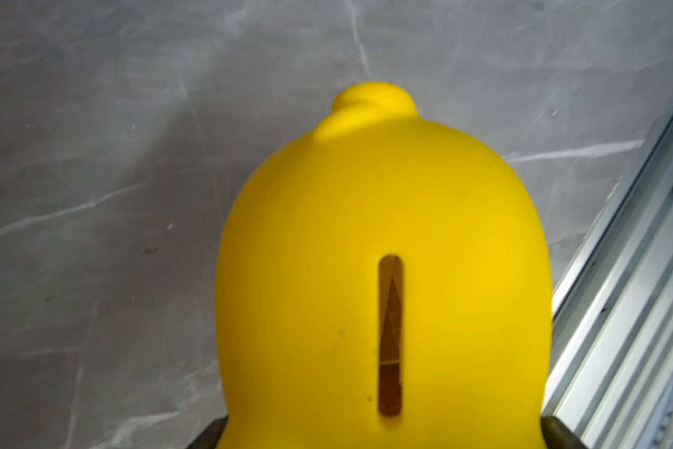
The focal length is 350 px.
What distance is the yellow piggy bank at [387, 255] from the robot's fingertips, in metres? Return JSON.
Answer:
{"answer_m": 0.055}
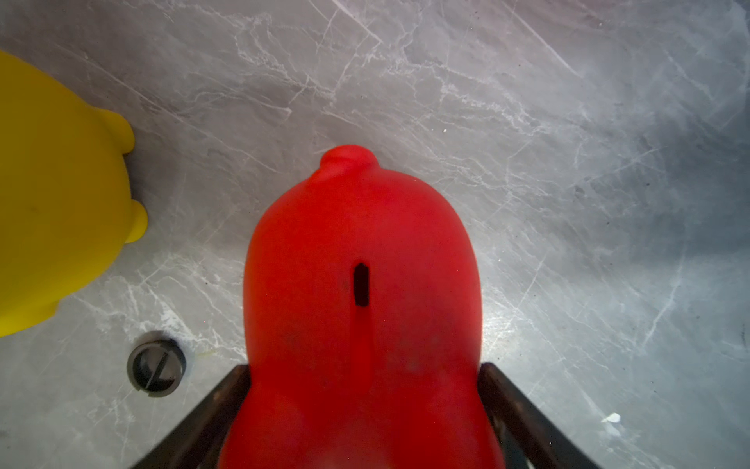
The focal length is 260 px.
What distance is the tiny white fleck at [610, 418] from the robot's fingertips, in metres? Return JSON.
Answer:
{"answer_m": 0.214}
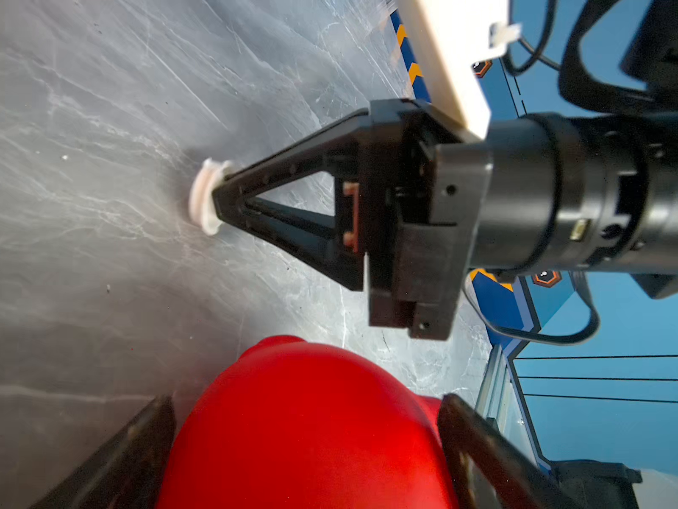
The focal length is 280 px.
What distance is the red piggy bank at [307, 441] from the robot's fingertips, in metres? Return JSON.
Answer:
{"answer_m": 0.025}
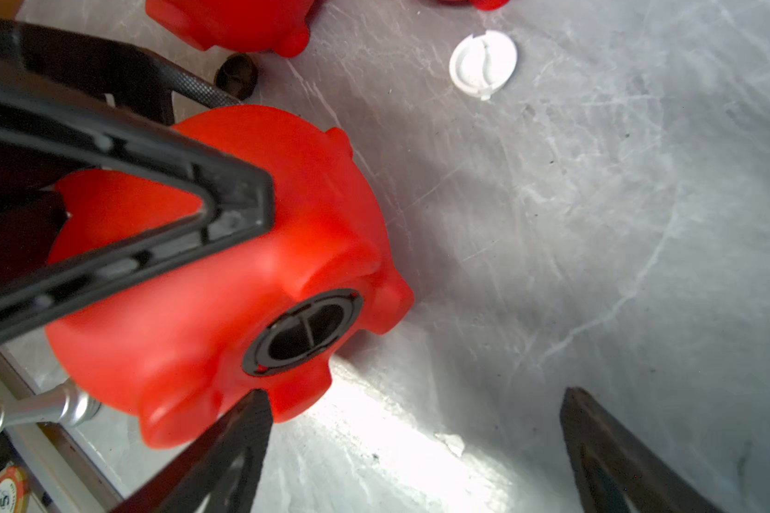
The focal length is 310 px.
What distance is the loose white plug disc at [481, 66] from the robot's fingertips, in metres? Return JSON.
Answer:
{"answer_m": 0.159}
